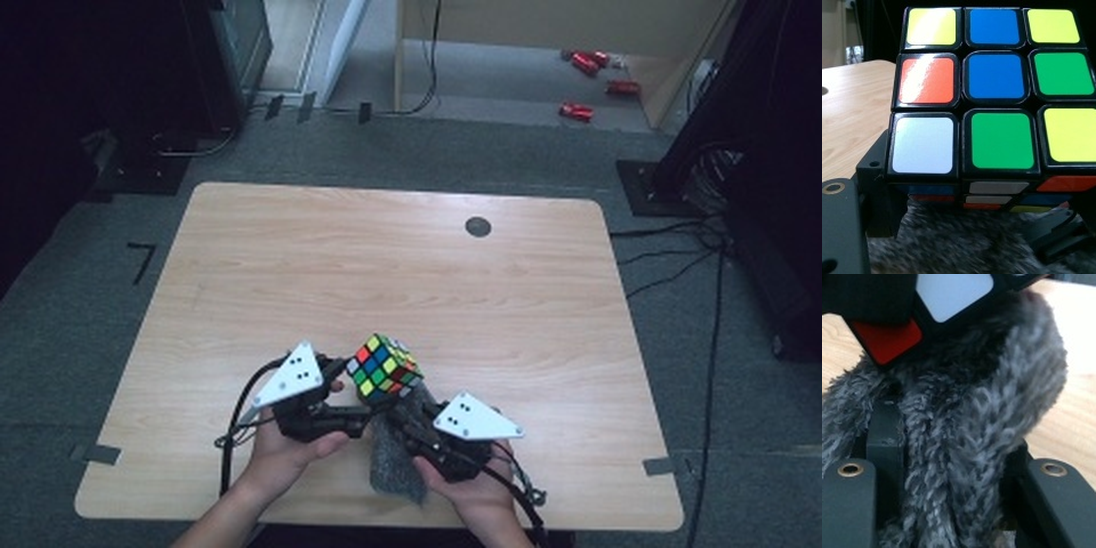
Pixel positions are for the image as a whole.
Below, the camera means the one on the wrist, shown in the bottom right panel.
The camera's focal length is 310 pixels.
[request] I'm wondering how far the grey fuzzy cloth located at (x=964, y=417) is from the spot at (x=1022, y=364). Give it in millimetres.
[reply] Somewhere around 28 millimetres.
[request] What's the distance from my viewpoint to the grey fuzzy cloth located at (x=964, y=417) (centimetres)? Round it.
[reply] Maybe 8 centimetres.
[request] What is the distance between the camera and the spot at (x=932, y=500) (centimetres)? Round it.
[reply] The depth is 7 centimetres.
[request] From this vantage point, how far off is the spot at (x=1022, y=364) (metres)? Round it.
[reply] 0.09 metres from the camera.
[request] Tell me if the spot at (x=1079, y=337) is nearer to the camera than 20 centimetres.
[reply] no
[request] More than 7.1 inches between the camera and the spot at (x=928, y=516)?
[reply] no
